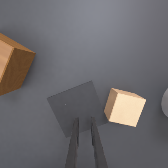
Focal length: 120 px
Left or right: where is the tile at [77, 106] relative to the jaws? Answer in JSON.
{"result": "left"}

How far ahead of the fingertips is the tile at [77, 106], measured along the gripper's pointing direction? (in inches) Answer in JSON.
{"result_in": 0.9}

